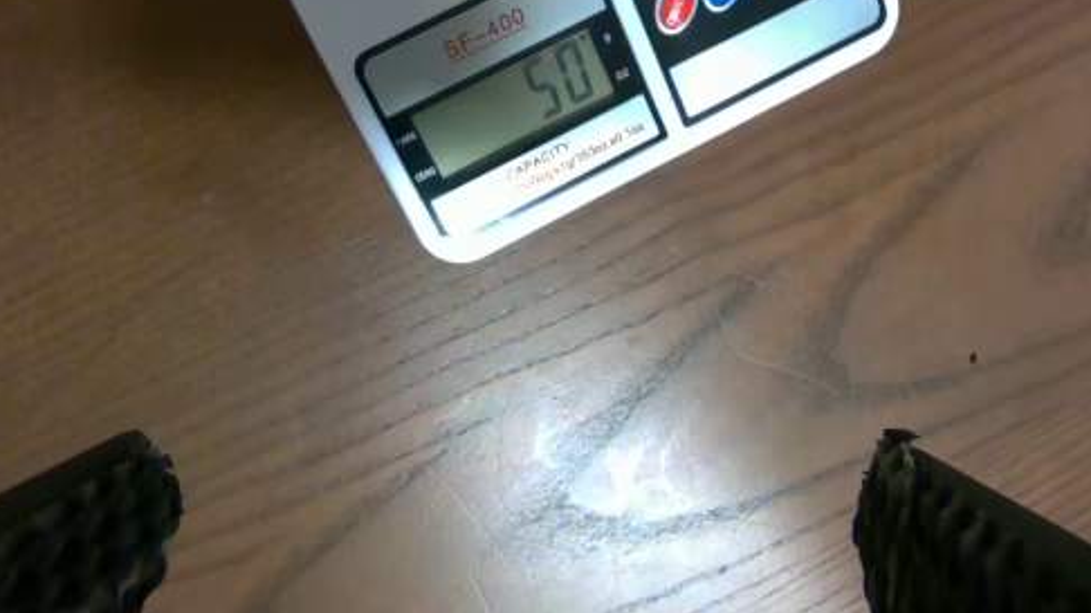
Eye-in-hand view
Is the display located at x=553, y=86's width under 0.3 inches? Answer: No
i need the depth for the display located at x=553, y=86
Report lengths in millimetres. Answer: 191 millimetres
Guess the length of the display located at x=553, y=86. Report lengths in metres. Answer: 0.05 metres
